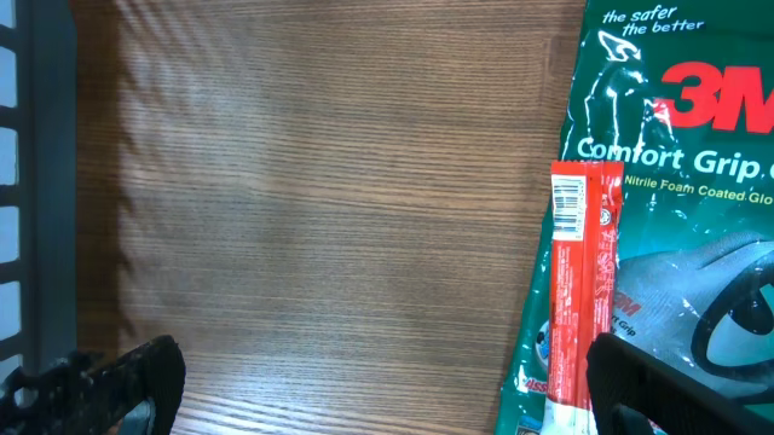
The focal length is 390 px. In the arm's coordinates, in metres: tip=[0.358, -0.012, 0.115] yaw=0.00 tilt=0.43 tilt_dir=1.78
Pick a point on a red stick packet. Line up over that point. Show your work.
Red stick packet: at (587, 181)
Where the gripper would land: (407, 271)
Offset right in the image ≈ 0.088 m
Offset up in the image ≈ 0.049 m
Image right, in the arm's axes = (cos(yaw), sin(yaw)) = (cos(0.00), sin(0.00)) = (1.000, 0.000)
Image up, in the arm's axes = (-sin(yaw), cos(yaw)) = (0.000, 1.000)
Move = offset right · image right + offset up · image up = 0.088 · (1.000, 0.000) + 0.049 · (0.000, 1.000) = (0.088, 0.049) m
Target = tip + move = (0.358, -0.012) + (0.088, 0.049) = (0.446, 0.037) m
Length of the move = √(0.088² + 0.049²) = 0.101 m
Lined up before the move (within 0.02 m)? 0.101 ≥ 0.02, so no
